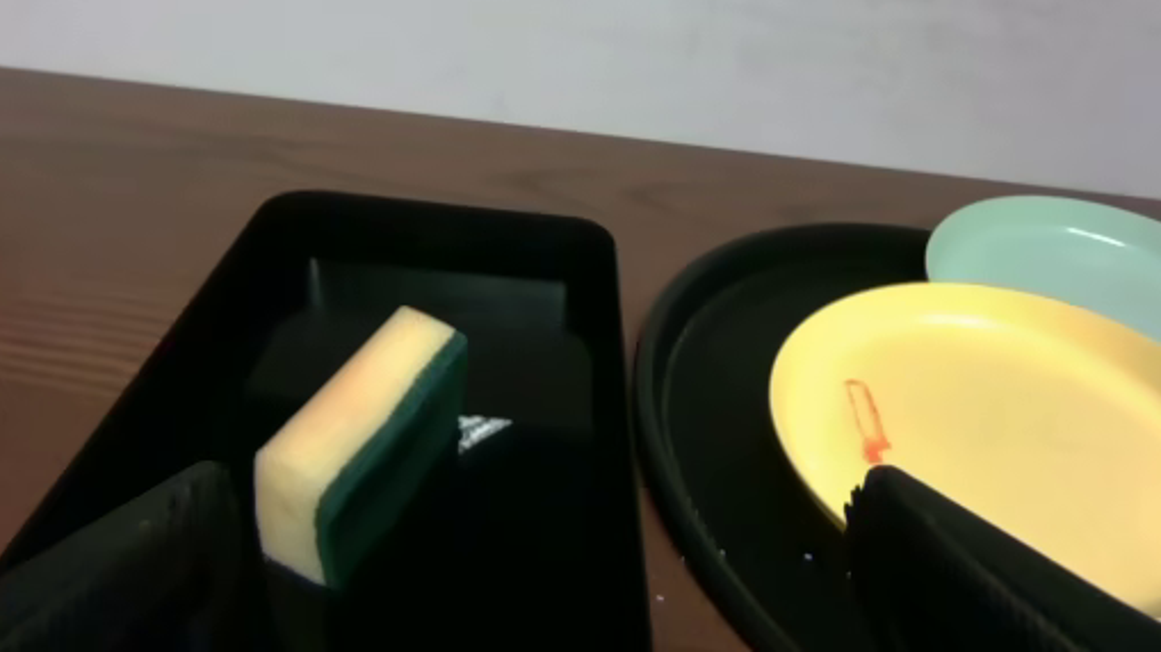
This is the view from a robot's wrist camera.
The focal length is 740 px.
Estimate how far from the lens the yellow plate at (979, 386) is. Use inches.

I'd estimate 13.7 in.

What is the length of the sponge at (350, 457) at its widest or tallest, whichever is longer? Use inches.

My estimate is 4.0 in.

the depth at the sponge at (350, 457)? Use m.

Maybe 0.239 m.

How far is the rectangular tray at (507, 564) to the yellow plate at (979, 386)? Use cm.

The distance is about 23.9 cm.

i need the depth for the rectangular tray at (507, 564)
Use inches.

Its depth is about 10.7 in.

